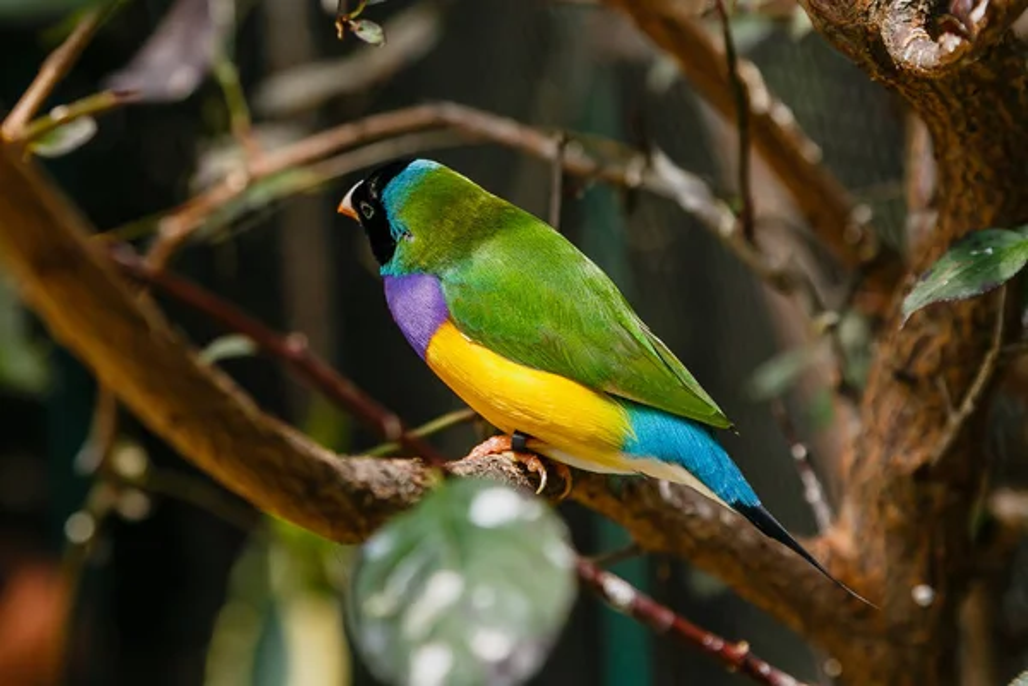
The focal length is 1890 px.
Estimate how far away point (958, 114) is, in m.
0.350
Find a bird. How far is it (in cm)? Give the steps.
Position in the image: (543, 338)
Endpoints: (358, 184), (867, 601)
Span in the image = √((867 - 358)² + (601 - 184)²) = 658 px
Physical span ≈ 12.3 cm
Distance = focal length · physical span / span in the image = 1890 · 12.3 / 658 = 35.3 cm
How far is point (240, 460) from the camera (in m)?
0.370
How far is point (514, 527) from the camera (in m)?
0.276
